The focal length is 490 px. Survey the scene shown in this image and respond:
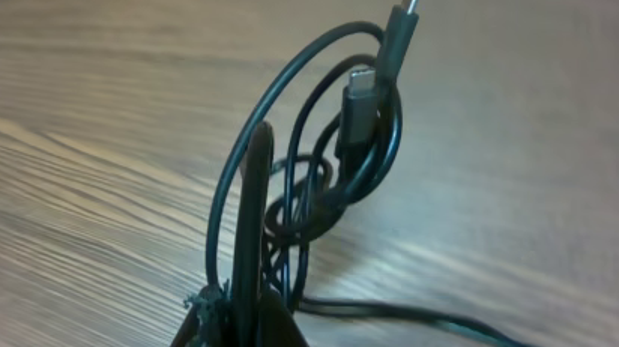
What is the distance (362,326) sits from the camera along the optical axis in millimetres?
338

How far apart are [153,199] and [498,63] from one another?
0.28 m

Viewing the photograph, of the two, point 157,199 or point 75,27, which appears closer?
point 157,199

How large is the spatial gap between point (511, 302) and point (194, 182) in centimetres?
23.2

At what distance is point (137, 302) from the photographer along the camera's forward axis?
35.3cm

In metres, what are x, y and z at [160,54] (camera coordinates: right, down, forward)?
(-0.128, -0.101, 0.400)

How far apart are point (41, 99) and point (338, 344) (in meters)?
0.31

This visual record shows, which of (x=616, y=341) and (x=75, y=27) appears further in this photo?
(x=75, y=27)

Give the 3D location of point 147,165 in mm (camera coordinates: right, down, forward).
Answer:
(-128, -6, 377)

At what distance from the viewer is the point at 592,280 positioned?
335mm

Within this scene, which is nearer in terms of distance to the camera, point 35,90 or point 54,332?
point 54,332

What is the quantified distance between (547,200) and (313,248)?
0.525 ft

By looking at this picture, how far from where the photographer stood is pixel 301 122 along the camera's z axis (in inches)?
14.33

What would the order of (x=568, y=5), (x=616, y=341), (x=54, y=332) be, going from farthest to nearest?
(x=568, y=5), (x=54, y=332), (x=616, y=341)

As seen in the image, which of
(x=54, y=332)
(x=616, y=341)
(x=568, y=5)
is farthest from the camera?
(x=568, y=5)

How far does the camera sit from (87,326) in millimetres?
352

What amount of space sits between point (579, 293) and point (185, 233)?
0.26 metres

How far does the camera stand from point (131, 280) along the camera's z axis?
1.171 ft

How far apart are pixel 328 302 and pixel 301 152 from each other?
10.8 centimetres

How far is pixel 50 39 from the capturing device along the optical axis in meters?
0.41

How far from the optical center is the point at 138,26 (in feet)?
1.34

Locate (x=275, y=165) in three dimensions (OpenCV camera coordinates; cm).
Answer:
(-2.6, -0.6, 36.3)

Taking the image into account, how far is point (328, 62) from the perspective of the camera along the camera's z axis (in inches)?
15.15
